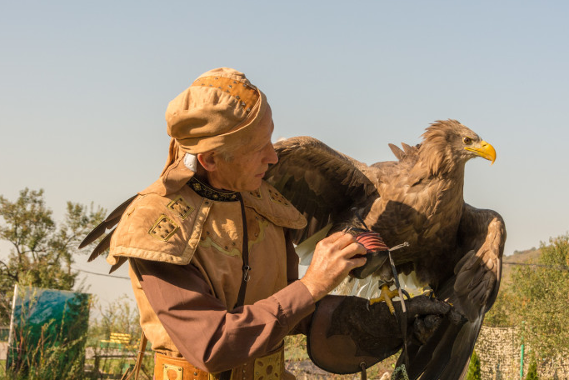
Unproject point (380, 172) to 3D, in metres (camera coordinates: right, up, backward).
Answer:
(0.56, 0.10, -4.01)

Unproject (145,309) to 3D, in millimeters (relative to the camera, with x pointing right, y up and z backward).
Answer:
(-365, -315, -1824)

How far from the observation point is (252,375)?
190cm

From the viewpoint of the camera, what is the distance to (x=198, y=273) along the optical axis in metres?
1.78

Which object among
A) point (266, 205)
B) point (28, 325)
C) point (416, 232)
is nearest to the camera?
point (266, 205)

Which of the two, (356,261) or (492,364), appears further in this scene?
(492,364)

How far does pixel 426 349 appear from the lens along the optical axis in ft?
9.93

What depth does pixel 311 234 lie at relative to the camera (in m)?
4.18

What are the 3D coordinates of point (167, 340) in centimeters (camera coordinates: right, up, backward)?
(-31, -40, -182)

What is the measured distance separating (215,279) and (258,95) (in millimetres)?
499

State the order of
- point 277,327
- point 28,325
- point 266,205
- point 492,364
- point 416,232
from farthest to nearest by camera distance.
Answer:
point 492,364 > point 28,325 > point 416,232 > point 266,205 > point 277,327

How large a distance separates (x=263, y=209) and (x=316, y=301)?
0.39 m

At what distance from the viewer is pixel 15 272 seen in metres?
20.4

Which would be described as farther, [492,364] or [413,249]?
[492,364]

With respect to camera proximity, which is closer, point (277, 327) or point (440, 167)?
point (277, 327)

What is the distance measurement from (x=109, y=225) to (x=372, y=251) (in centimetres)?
82

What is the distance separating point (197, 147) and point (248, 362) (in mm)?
602

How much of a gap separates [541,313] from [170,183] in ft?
63.0

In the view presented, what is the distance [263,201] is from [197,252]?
323 mm

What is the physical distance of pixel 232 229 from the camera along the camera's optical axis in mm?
1905

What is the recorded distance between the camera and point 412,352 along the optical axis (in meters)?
2.79

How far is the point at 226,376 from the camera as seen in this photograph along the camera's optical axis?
5.95 feet

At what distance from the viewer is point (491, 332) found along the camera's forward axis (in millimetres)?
19316
